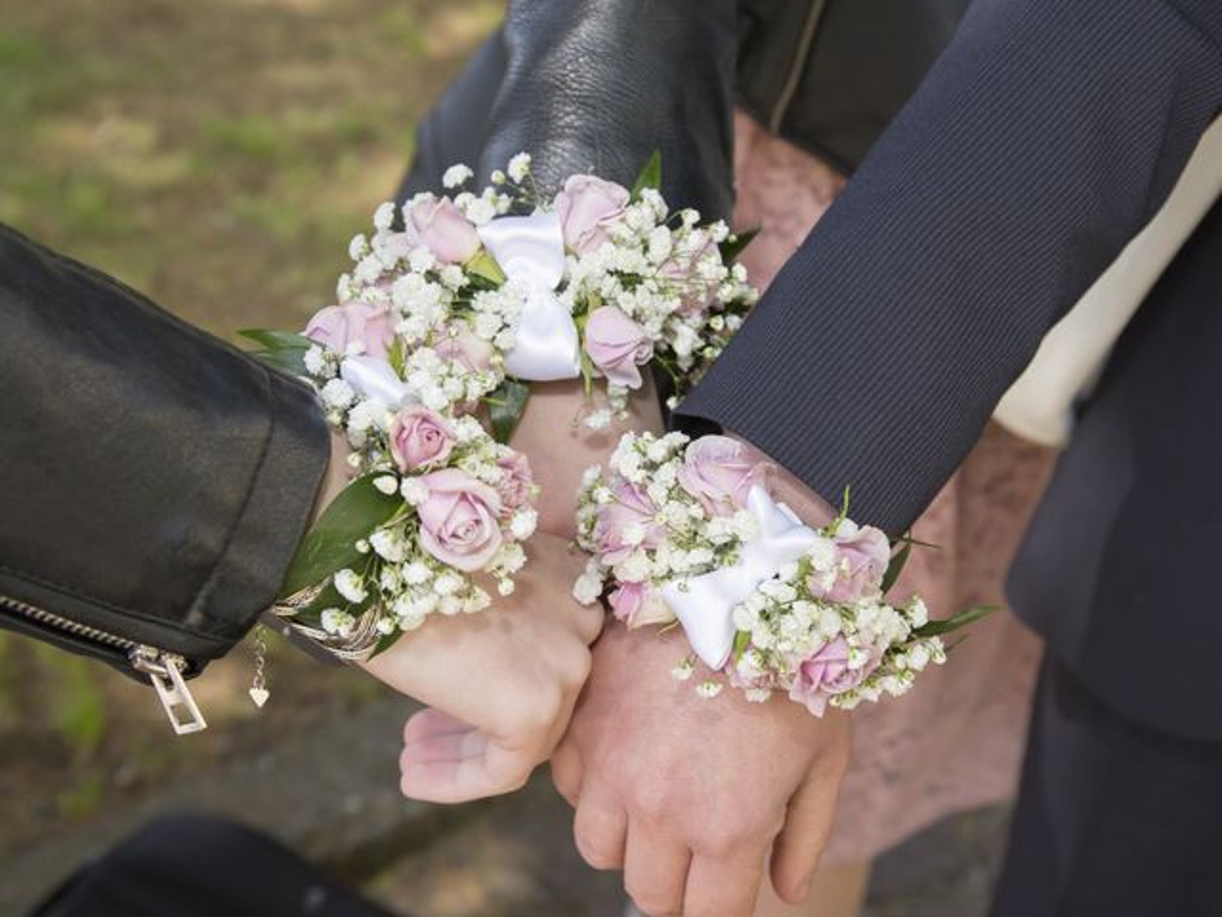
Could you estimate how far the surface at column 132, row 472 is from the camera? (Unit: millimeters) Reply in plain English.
From the viewpoint of this photo, the surface at column 132, row 472 is 675 millimetres away.

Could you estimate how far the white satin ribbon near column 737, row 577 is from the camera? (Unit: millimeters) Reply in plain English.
From the viewpoint of this photo, the white satin ribbon near column 737, row 577 is 713 millimetres away.

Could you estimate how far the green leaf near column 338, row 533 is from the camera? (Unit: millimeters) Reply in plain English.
From the viewpoint of this photo, the green leaf near column 338, row 533 is 704 millimetres away.

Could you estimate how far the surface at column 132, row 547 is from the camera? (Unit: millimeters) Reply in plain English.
From the viewpoint of this photo, the surface at column 132, row 547 is 678 millimetres away.

